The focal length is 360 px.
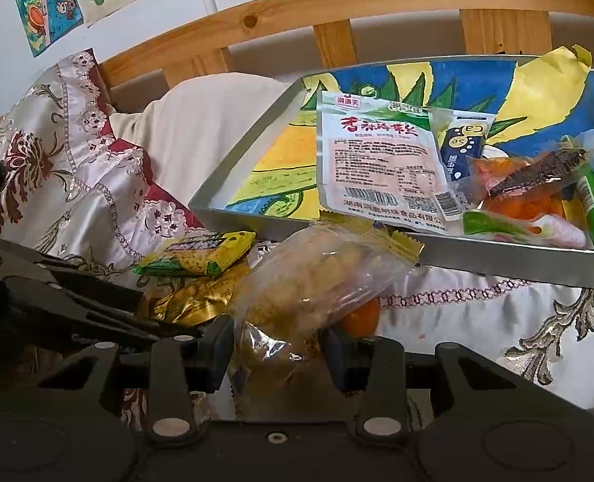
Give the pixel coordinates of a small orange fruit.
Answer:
[363,319]

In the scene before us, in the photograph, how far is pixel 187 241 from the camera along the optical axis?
0.315 meters

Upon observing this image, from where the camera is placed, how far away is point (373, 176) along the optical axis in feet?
0.761

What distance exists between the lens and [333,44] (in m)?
0.404

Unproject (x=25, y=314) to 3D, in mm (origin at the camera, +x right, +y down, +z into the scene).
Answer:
(-114, 32, 119)

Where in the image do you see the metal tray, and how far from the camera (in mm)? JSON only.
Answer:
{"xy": [466, 261], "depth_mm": 195}

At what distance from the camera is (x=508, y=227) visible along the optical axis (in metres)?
0.162

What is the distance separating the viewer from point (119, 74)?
527 mm

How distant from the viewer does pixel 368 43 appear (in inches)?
15.74

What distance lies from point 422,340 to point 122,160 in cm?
36.5

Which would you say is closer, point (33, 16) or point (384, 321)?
point (384, 321)

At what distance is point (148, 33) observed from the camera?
0.527 m

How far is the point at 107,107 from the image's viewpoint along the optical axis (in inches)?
19.65

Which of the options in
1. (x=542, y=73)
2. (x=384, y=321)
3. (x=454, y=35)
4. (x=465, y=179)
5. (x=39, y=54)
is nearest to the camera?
(x=384, y=321)

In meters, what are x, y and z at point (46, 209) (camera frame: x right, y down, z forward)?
(-0.310, -0.039, 0.368)

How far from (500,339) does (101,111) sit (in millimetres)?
581

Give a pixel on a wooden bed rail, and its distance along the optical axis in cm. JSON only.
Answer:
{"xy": [322, 2], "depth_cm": 37.0}

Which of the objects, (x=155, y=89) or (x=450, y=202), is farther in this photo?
(x=155, y=89)

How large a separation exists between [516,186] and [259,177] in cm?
25.2

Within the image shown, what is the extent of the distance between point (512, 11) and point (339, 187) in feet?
1.073
